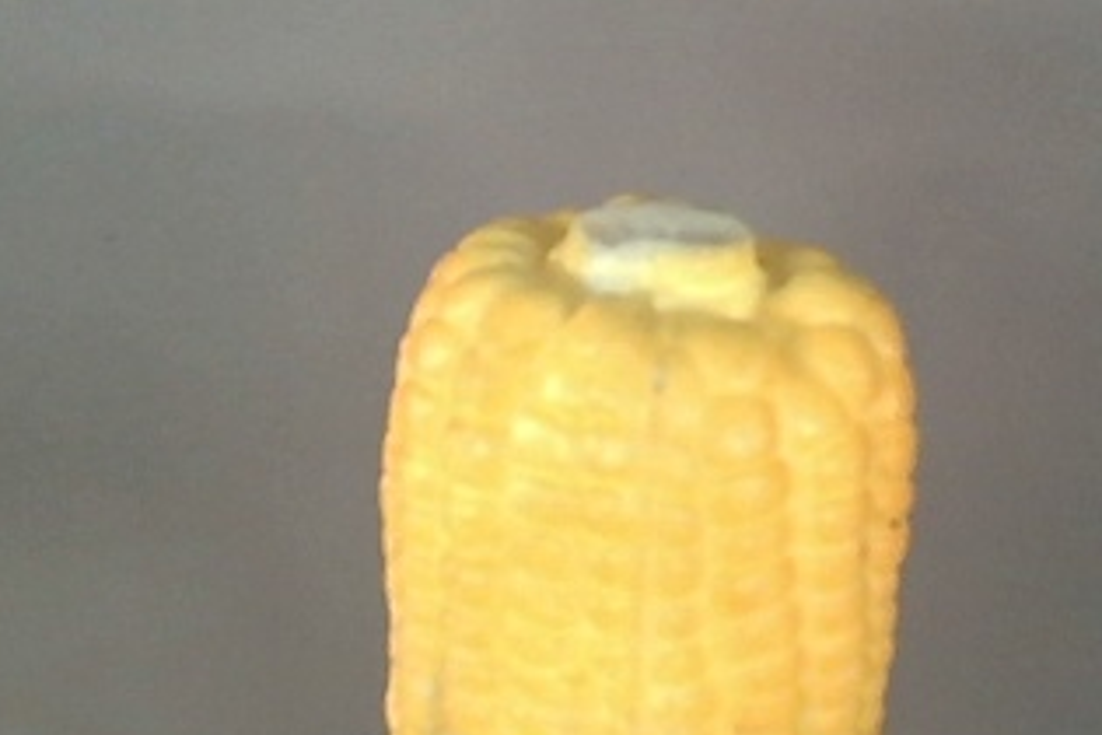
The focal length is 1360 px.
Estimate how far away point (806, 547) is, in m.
0.118
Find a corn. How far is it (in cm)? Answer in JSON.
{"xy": [648, 470], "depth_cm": 11.1}
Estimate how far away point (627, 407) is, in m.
0.110
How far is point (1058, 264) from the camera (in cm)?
28.8
